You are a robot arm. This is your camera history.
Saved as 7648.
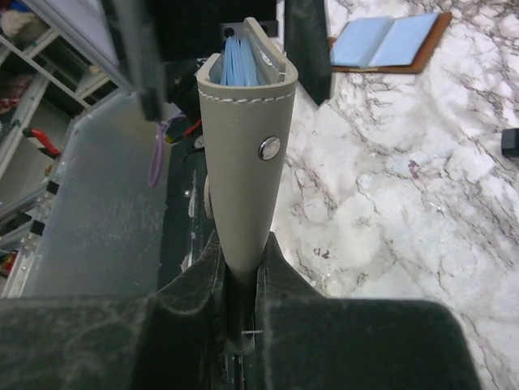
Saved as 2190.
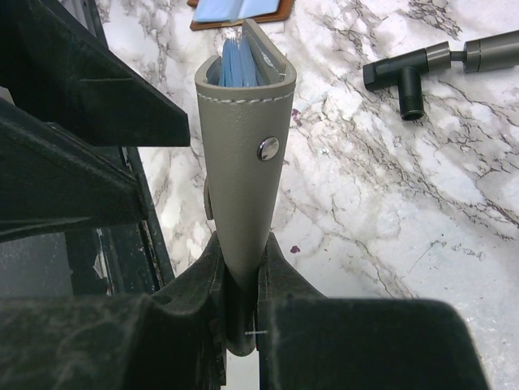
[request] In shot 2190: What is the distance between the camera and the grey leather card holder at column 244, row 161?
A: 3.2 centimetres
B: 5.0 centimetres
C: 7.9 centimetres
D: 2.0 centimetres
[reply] C
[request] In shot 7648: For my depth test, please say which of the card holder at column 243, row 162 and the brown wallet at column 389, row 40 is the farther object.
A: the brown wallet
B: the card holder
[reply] A
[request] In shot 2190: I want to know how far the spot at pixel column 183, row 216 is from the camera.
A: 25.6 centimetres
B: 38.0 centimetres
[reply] B
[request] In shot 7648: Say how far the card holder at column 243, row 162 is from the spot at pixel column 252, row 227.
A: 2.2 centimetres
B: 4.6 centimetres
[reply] A
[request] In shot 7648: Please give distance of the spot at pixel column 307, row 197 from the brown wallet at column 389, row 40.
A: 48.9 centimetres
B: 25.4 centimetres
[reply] B
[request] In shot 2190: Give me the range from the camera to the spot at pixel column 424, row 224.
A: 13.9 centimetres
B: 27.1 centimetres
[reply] B
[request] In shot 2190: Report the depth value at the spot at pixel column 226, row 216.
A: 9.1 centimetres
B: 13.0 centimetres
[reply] A
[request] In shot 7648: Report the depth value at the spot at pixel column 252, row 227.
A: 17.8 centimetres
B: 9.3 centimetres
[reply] B
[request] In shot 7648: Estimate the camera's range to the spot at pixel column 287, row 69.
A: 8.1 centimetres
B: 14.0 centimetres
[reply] A
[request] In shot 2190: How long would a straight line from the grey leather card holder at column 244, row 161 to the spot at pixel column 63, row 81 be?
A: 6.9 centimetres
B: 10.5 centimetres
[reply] B
